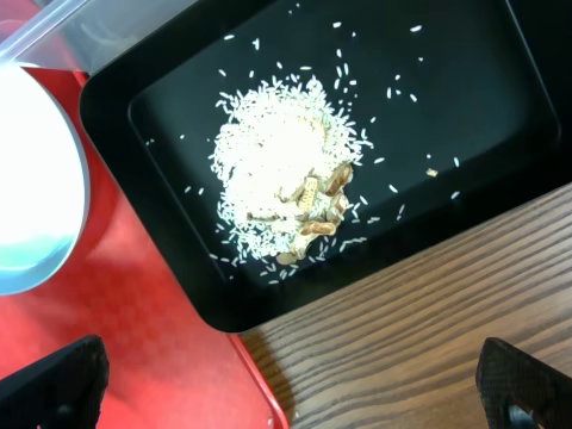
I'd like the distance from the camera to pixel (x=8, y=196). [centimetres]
29.9 centimeters.
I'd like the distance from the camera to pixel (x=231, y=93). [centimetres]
26.0 centimeters.
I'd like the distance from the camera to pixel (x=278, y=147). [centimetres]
25.9 centimeters.
